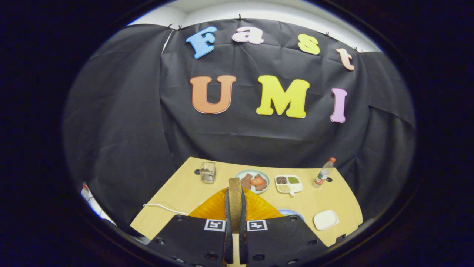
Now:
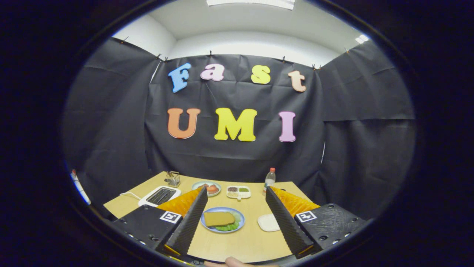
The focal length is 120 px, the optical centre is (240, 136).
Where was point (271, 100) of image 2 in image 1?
[322, 73]
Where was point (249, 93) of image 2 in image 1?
[299, 61]
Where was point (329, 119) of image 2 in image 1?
[374, 106]
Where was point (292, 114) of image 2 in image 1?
[344, 92]
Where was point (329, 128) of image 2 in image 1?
[373, 114]
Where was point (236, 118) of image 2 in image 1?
[284, 89]
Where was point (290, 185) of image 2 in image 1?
[335, 172]
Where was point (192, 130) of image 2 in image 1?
[226, 102]
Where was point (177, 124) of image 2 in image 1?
[205, 96]
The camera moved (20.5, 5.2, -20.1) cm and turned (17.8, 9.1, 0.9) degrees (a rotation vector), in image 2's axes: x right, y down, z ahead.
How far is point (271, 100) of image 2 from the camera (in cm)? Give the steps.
Match in image 1: (322, 73)
Lens distortion: too large to triangulate
Depth by eye ≈ 101.3 cm
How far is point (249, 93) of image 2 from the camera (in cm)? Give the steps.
Match in image 1: (299, 61)
Lens distortion: too large to triangulate
Depth by eye ≈ 100.2 cm
